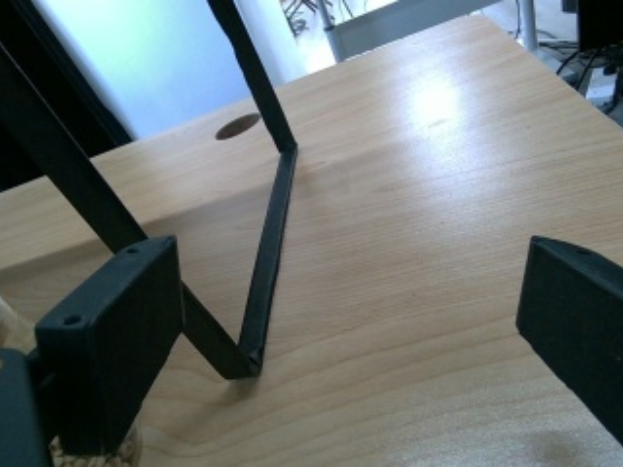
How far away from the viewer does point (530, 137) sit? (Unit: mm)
222 millimeters.
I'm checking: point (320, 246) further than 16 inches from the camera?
No.
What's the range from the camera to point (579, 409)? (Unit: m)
0.117 meters.
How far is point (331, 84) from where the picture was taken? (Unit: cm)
40.3 centimeters.
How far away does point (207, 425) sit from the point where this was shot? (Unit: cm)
15.9 centimeters.
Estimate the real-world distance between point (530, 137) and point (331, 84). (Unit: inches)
8.8 inches.
